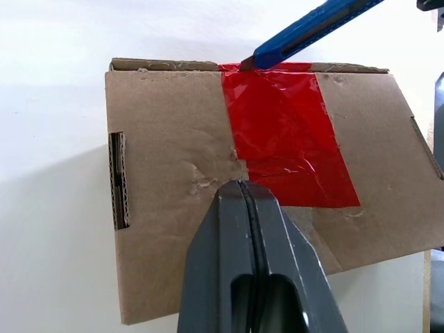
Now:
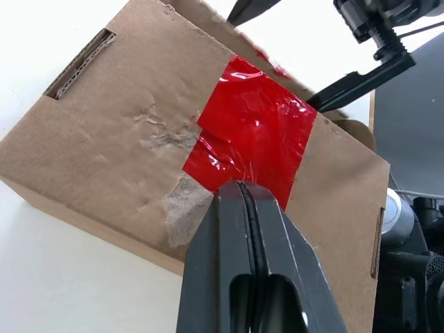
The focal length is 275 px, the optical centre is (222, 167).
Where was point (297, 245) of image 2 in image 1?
on the gripper
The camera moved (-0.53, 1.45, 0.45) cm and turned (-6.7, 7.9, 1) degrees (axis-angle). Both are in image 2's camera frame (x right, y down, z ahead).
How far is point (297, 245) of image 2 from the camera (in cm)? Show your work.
In image 1: it moves with the camera, so can't triangulate
Depth by eye ≈ 6.5 cm
